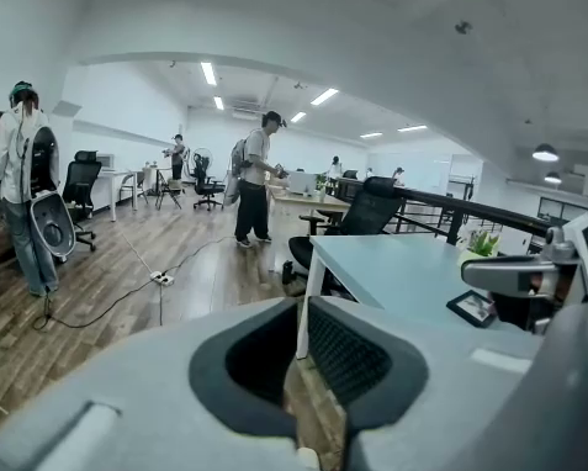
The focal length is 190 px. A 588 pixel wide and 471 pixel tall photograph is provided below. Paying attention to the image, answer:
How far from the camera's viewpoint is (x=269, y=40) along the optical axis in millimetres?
1269

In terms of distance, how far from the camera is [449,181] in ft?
12.991

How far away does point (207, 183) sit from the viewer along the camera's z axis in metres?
3.675

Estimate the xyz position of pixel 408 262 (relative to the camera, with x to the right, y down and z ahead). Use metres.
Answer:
(0.428, 0.111, 0.634)

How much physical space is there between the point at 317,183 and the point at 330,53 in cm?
151.1

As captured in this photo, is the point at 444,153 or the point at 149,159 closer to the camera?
the point at 149,159

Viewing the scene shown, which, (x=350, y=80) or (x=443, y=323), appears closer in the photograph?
(x=443, y=323)

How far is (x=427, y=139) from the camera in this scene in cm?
405.4

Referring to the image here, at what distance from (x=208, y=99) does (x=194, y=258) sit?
4503 millimetres

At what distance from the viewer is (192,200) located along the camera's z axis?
4.030 meters

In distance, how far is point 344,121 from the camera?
4.437 m

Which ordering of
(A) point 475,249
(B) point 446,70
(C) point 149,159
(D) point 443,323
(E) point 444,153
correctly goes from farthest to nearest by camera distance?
(E) point 444,153, (C) point 149,159, (B) point 446,70, (A) point 475,249, (D) point 443,323

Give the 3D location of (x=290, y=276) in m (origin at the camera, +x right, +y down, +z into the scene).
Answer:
(-0.035, 0.375, 1.687)

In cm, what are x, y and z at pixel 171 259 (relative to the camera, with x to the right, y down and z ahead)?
(-124.1, 27.4, 174.4)

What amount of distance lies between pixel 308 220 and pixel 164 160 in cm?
442.0

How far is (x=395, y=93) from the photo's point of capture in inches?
70.63

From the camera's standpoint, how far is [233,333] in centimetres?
7.6

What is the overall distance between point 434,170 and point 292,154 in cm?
398.3

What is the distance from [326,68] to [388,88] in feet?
2.971

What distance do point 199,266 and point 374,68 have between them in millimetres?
2991

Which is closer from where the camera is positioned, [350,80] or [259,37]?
[259,37]

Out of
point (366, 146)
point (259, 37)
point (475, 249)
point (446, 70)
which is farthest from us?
point (366, 146)

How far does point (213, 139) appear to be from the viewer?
436.3 cm
